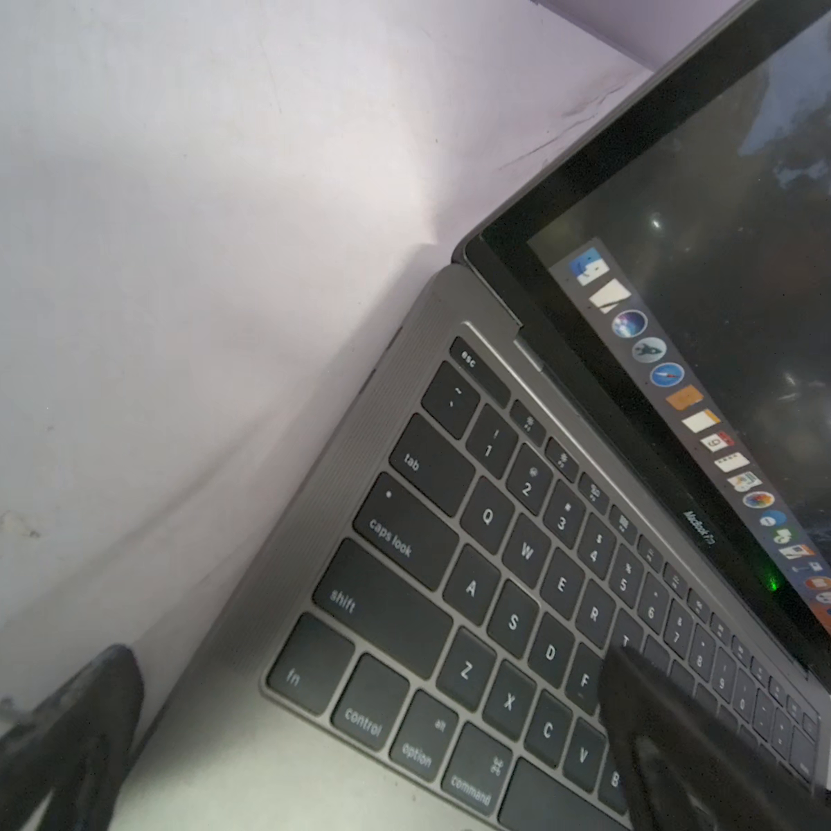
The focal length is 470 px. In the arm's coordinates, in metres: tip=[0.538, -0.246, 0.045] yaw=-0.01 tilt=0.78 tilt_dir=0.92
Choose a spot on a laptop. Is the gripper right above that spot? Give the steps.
Laptop: pixel (690, 440)
Where the gripper would land: (331, 641)
Offset right in the image: about 0.137 m
Offset up in the image: about 0.049 m
Image right, in the arm's axes = (cos(yaw), sin(yaw)) = (cos(-0.01), sin(-0.01)) = (1.000, -0.010)
Image up, in the arm's axes = (-sin(yaw), cos(yaw)) = (0.010, 1.000)
Move = offset right * image right + offset up * image up = 0.137 * (1.000, -0.010) + 0.049 * (0.010, 1.000) = (0.137, 0.048) m
New position = tip + move = (0.538, -0.246) + (0.137, 0.048) = (0.675, -0.198) m
Length of the move = sqrt(0.137^2 + 0.048^2) = 0.145 m
Lined up (within 0.02 m)? 0.145 >= 0.02, so no
